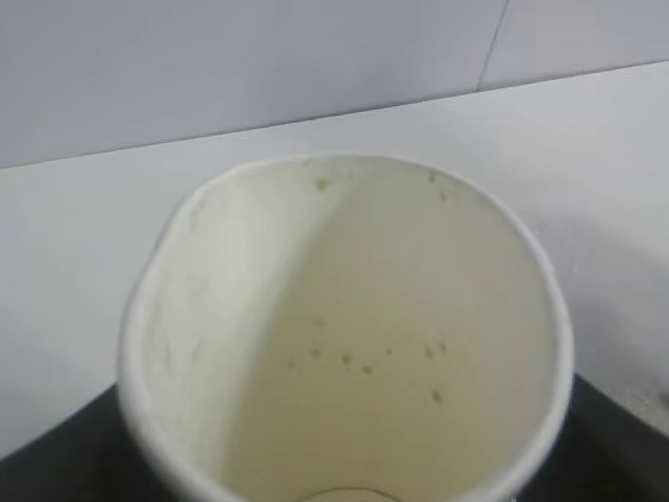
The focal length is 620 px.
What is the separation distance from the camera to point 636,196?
407 millimetres

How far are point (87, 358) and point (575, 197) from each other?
30.8cm

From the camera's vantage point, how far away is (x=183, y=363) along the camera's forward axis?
113mm

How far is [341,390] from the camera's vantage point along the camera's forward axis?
0.164m

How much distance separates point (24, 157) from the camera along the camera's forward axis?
0.366 m

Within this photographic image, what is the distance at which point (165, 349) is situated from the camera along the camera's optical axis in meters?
0.106

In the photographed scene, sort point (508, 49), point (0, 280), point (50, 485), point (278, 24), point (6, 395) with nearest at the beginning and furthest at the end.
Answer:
point (50, 485), point (6, 395), point (0, 280), point (278, 24), point (508, 49)

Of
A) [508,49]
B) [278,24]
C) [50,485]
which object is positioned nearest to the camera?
[50,485]

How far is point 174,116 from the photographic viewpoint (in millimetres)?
388

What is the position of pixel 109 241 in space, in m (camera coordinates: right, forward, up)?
(-0.124, 0.345, 0.005)

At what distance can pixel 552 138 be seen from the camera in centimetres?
45.8

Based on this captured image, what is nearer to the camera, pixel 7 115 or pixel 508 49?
pixel 7 115

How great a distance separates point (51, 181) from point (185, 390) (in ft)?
0.979

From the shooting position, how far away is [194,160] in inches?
15.70

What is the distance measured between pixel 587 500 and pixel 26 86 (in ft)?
1.133

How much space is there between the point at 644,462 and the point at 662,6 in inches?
21.31

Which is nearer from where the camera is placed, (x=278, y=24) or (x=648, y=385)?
(x=648, y=385)

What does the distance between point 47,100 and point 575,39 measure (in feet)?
1.299

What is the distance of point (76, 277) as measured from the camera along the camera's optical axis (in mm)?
324

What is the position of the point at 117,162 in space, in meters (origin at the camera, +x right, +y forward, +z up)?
(-0.134, 0.385, 0.055)

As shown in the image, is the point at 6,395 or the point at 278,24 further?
the point at 278,24

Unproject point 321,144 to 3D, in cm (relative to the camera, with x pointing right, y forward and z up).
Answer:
(-0.9, 42.4, 7.3)

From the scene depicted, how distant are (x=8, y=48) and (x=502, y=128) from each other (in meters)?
0.327
